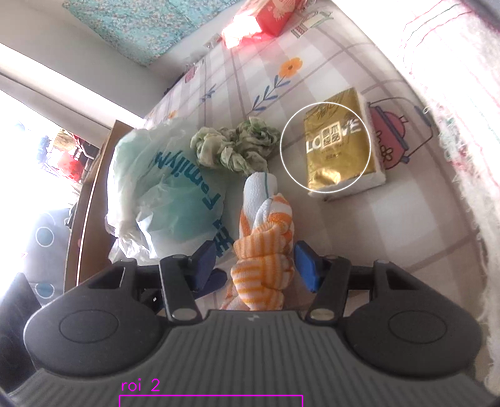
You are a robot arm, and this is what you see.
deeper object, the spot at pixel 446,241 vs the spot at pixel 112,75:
spot at pixel 112,75
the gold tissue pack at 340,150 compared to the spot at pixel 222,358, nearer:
spot at pixel 222,358
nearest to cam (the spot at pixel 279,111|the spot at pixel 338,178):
spot at pixel 338,178
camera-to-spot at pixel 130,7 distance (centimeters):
124
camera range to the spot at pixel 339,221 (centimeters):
16
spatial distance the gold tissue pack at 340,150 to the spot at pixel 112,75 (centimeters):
201
